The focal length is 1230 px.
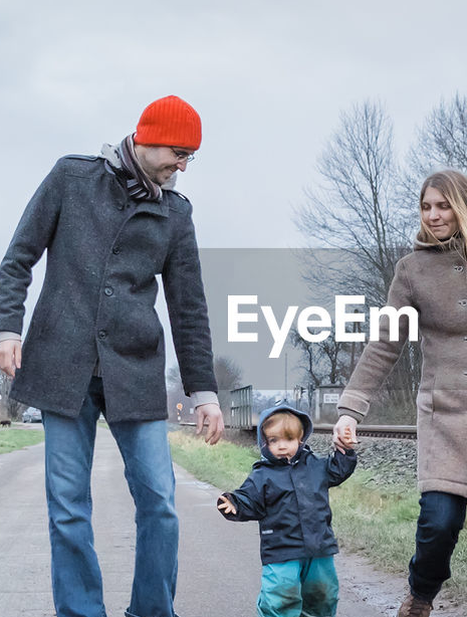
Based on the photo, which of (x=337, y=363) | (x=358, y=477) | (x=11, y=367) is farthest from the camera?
(x=337, y=363)

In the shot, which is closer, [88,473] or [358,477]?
[88,473]

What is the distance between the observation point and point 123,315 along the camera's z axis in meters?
5.15

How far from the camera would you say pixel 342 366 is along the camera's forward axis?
60.9m

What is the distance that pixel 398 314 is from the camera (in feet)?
17.6

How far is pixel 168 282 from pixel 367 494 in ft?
35.4

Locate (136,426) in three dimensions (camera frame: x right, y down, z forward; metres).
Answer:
(-0.40, 0.49, 5.15)

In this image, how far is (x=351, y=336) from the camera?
47.0m

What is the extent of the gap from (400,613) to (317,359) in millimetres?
58109

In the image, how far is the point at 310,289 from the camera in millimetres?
45827

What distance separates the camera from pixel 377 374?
5430 mm

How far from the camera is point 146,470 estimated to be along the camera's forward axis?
5.17 metres

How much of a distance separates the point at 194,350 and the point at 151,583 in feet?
3.33

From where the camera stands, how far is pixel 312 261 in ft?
150

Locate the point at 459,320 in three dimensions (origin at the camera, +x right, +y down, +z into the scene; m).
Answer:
(0.96, 0.05, 5.17)

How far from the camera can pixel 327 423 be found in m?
47.7

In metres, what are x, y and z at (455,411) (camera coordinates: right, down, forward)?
(0.93, 0.43, 5.12)

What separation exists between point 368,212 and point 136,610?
4155 centimetres

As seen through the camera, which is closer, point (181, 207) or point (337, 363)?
point (181, 207)

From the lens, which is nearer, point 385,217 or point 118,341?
point 118,341

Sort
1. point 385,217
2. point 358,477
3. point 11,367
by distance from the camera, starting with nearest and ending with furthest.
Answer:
point 11,367 < point 358,477 < point 385,217

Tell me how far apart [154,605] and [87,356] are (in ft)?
3.48

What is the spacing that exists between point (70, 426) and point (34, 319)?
48 centimetres
